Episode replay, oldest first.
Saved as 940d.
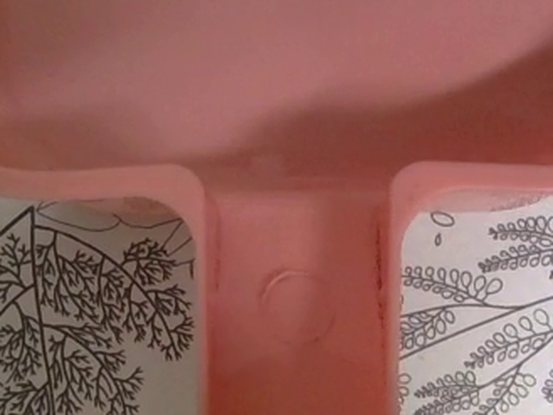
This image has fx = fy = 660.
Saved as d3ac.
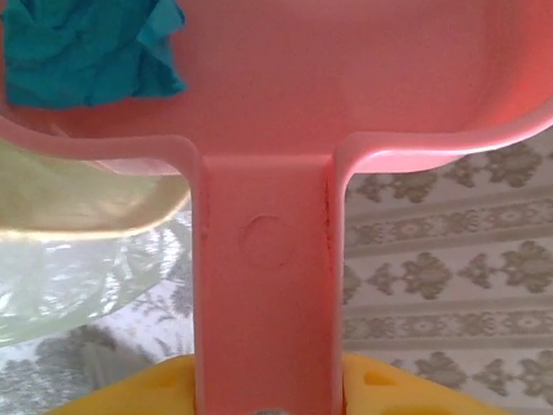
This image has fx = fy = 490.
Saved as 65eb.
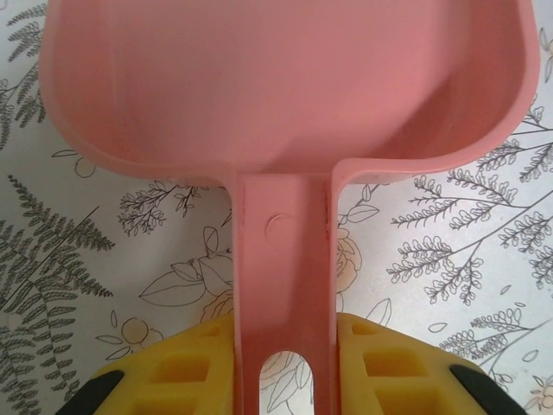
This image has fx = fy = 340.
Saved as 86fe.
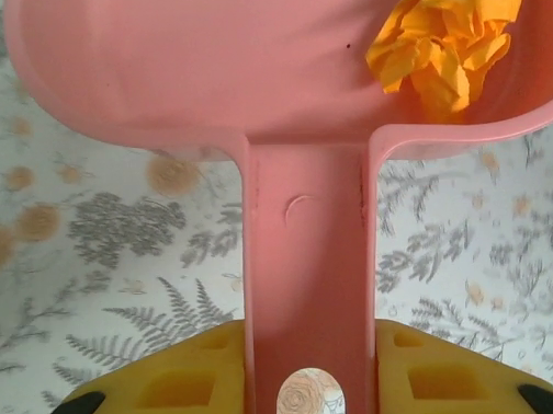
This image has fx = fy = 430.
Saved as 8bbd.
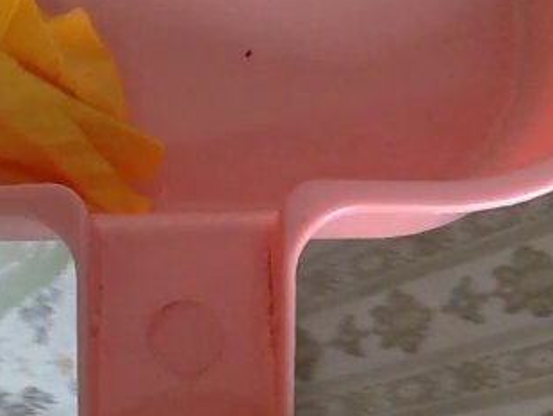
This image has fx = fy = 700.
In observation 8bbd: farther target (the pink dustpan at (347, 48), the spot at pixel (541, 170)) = the pink dustpan at (347, 48)
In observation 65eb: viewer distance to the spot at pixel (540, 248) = 13 cm
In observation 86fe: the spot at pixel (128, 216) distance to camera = 34 cm
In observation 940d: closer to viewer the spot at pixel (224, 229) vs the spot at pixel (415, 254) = the spot at pixel (224, 229)
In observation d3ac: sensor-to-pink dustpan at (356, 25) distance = 12 cm
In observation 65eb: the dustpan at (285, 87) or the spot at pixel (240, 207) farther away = the dustpan at (285, 87)
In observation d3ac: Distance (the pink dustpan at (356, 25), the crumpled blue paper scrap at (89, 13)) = 6 cm
